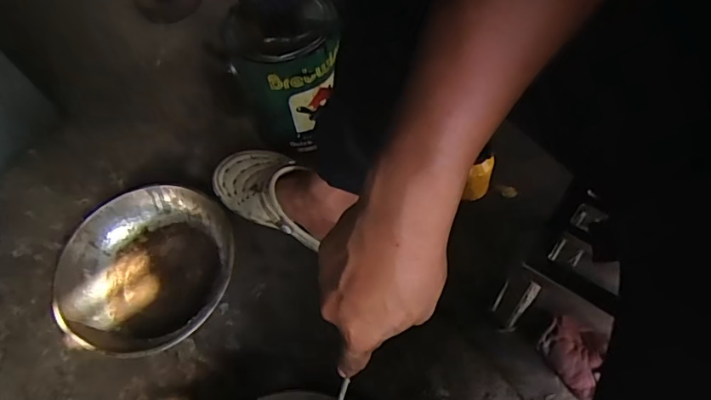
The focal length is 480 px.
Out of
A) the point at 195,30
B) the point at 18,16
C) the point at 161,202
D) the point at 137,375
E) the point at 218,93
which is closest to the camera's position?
the point at 137,375

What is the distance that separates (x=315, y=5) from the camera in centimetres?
71.0

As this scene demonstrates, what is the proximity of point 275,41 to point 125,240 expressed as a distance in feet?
1.32

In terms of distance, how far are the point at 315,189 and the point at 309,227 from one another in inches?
2.75

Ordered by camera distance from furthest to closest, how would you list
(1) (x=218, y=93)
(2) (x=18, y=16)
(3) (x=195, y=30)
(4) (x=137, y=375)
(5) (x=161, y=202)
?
(2) (x=18, y=16) > (3) (x=195, y=30) > (1) (x=218, y=93) > (5) (x=161, y=202) > (4) (x=137, y=375)

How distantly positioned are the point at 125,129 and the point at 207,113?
0.541 ft

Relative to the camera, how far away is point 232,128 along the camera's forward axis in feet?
2.95

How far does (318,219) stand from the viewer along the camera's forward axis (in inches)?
25.52

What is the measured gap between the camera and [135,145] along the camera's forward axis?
36.57 inches

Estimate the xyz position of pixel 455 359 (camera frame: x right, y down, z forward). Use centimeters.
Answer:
(12.8, 20.4, 62.0)

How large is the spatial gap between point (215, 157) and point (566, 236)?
2.078 ft

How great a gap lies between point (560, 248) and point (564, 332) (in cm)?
21.8

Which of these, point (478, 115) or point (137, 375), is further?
point (137, 375)

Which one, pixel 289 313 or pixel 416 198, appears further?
pixel 289 313

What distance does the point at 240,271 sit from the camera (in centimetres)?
72.2

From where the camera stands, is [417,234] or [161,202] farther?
[161,202]

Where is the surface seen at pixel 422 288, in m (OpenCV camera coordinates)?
(0.039, 0.052, 0.284)

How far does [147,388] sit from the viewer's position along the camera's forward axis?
0.67 metres

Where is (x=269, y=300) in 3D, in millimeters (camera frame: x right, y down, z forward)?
(-127, 147, 712)

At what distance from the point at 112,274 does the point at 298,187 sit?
1.133ft

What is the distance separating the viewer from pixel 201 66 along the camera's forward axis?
3.413 ft

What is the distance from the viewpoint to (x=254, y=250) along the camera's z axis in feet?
2.42

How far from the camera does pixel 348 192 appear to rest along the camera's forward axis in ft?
2.00
